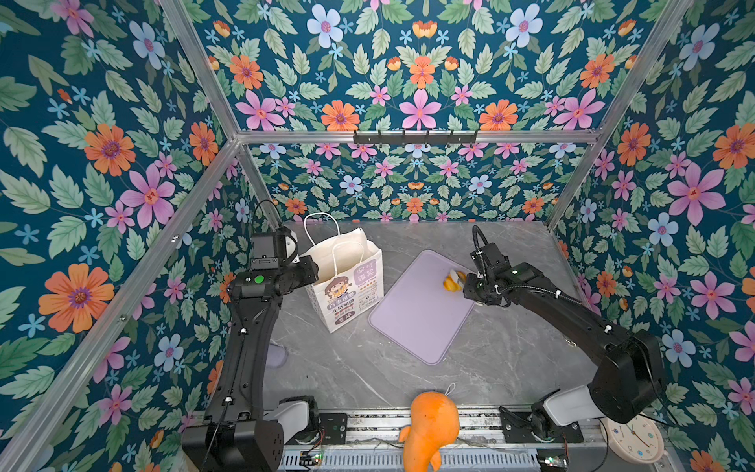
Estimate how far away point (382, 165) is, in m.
1.06
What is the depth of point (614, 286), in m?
0.92
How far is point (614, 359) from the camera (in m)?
0.42
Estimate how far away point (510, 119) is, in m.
0.92
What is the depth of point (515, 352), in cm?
88.8
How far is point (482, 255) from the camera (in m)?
0.68
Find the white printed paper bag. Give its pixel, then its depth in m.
(350, 281), 0.813 m
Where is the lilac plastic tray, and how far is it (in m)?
(426, 318), 0.950 m
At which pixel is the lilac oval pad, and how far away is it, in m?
(277, 355), 0.859 m
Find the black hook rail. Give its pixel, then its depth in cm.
(380, 139), 93.6 cm
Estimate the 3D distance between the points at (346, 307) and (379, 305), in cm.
13.9
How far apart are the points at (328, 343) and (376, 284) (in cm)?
24.3
